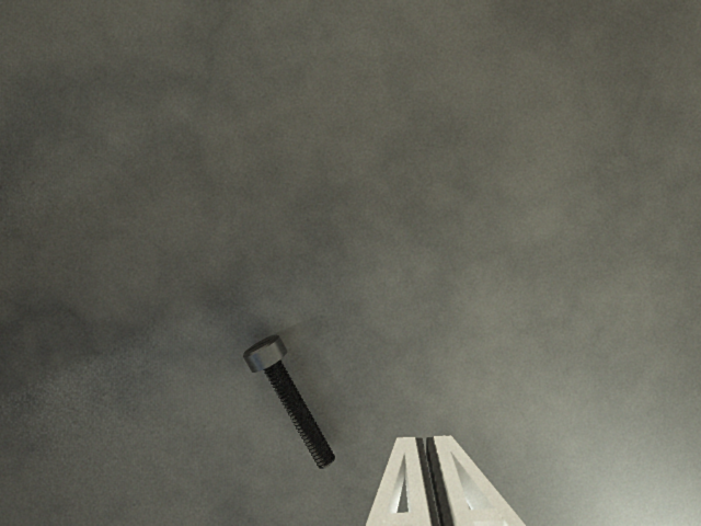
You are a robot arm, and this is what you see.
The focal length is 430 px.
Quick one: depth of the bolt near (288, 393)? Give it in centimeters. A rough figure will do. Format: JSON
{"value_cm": 17}
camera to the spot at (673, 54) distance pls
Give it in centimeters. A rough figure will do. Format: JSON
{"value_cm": 15}
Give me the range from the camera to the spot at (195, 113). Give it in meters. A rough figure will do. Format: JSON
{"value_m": 0.16}
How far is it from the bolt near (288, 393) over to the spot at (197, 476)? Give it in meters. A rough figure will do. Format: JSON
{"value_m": 0.06}
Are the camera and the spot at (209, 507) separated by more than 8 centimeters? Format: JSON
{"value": true}
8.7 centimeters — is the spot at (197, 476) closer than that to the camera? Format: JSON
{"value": false}
